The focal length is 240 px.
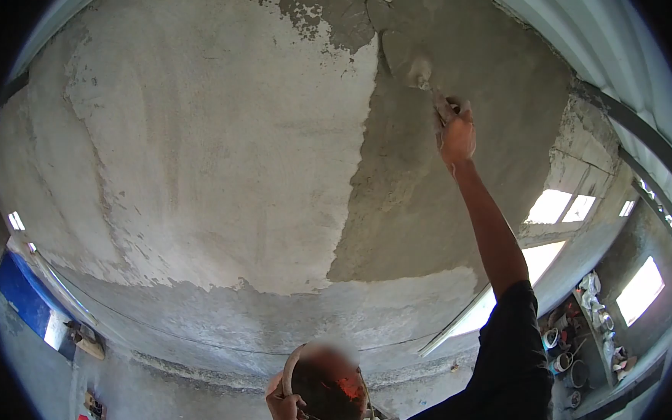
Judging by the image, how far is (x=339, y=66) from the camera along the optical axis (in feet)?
1.38

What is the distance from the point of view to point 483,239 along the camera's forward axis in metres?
0.34

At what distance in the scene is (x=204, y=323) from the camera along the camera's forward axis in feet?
3.59

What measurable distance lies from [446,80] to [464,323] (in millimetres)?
1521

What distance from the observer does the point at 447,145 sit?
36.1 centimetres

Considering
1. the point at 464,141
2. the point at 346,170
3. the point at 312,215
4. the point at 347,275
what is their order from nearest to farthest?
the point at 464,141 < the point at 346,170 < the point at 312,215 < the point at 347,275

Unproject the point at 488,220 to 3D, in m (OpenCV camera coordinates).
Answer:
(0.251, 0.016, 0.329)

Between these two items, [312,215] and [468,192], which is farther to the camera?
[312,215]

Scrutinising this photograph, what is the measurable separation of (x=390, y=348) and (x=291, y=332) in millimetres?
850

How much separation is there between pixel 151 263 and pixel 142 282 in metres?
0.25

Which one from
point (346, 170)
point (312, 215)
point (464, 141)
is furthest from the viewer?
point (312, 215)

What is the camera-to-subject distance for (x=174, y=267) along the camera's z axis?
30.39 inches

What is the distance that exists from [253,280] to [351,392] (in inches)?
21.61

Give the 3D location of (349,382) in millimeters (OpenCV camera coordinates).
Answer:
(38, 524, 575)

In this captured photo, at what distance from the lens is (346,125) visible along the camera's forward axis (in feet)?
1.70

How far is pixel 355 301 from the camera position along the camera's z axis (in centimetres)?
103.5

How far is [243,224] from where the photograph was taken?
2.230 ft

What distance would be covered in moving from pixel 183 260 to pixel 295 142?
64.7cm

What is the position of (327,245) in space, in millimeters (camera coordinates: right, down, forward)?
(-29, 115, 763)

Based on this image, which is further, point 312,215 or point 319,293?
point 319,293

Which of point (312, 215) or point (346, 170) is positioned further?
point (312, 215)

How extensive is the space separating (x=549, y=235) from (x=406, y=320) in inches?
39.83

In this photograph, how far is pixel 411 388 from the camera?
1.99 metres
